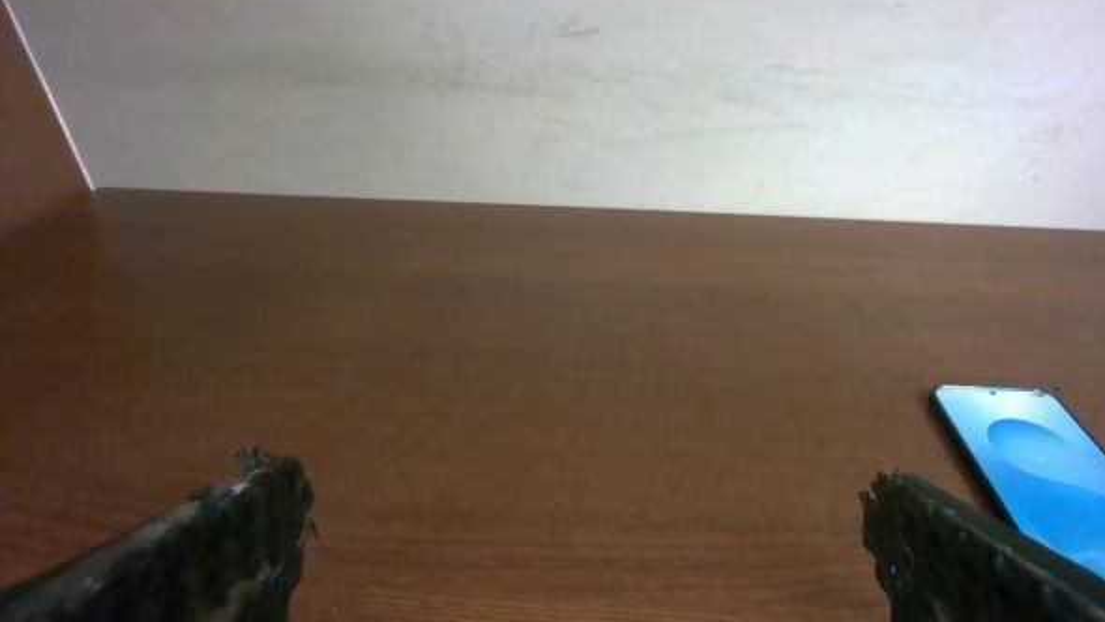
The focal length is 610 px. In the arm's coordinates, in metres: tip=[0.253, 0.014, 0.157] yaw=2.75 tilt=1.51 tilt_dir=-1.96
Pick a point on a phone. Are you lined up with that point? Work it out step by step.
Phone: at (1059, 491)
Spot straight below the gripper: below the picture
Error right in the picture ≈ 0.239 m
Error up in the picture ≈ 0.150 m
Picture right, in the arm's axes = (cos(yaw), sin(yaw)) = (cos(2.75), sin(2.75)) = (-0.924, 0.382)
Picture up, in the arm's axes = (-sin(yaw), cos(yaw)) = (-0.382, -0.924)
Move = error right · picture right + error up · picture up = 0.239 · (-0.924, 0.382) + 0.150 · (-0.382, -0.924) = (-0.278, -0.047) m
Goal = tip + move = (0.253, 0.014) + (-0.278, -0.047) = (-0.025, -0.033) m
Distance to move = √((-0.278)² + (-0.047)²) = 0.282 m
Lined up (within 0.02 m)? 0.282 ≥ 0.02, so no
